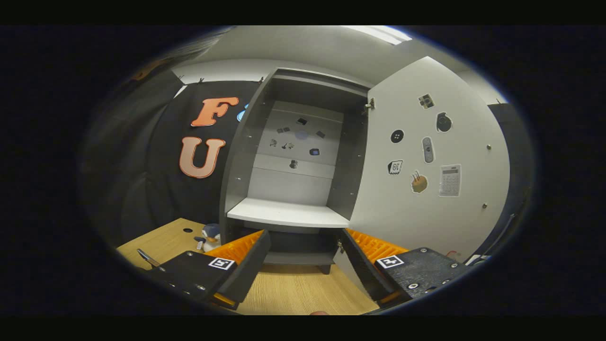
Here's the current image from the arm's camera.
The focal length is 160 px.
Quick check: how far is the sticker-covered door at <426, 189> from the cabinet at <289, 213>? In inches, please.
Around 17.6 in, point to point.

Distance of the spot at pixel <264, 201> relative to the spot at pixel <381, 135>? In inches, please.
Estimated: 21.9 in.

Find the real distance, not the image one, between the spot at pixel <239, 132> and the spot at pixel <409, 149>. In inches, please.
roughly 15.7 in

Find the depth of the spot at pixel <409, 149>. In inches, please.
Maybe 9.8 in.

